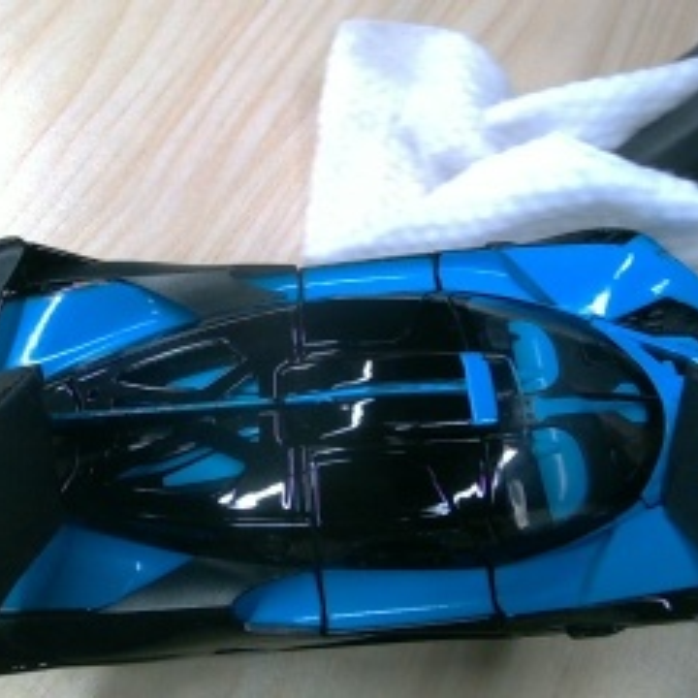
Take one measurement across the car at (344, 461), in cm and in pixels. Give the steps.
Real size ≈ 5.5 cm
Opposite edges: (333, 266), (356, 641)
Apparent size = √((356 - 333)² + (641 - 266)²) = 376 px
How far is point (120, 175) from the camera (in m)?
0.159
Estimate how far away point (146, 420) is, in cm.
8.8
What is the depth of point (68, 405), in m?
0.090
